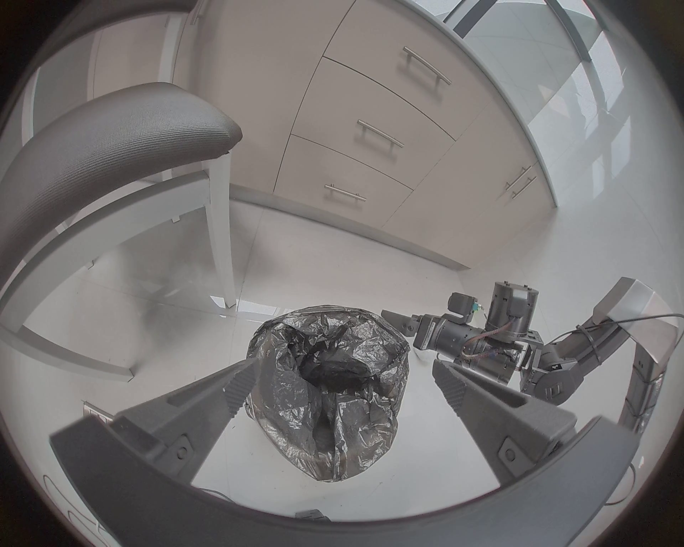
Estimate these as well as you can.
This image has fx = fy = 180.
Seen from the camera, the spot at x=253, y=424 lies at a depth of 0.33 m.
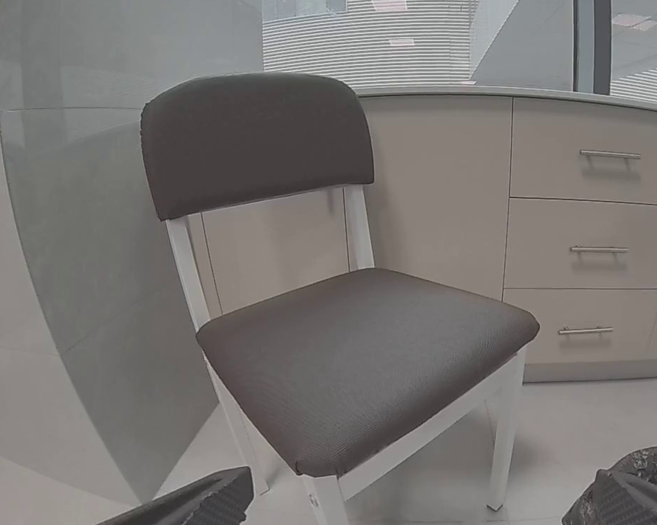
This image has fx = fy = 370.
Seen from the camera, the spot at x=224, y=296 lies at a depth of 1.02 m.
